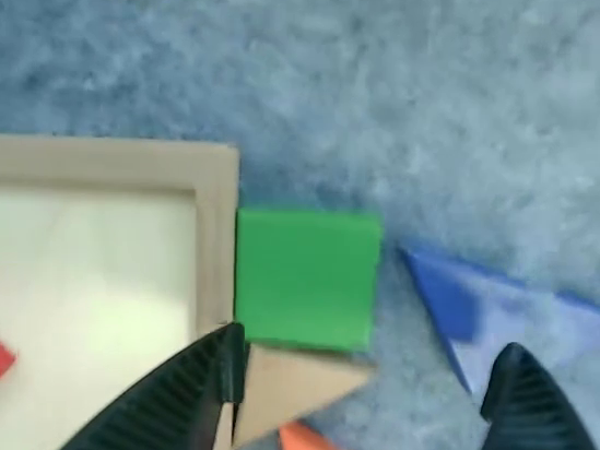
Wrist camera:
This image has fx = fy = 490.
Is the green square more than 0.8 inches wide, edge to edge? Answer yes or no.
yes
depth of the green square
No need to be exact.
approximately 5 inches
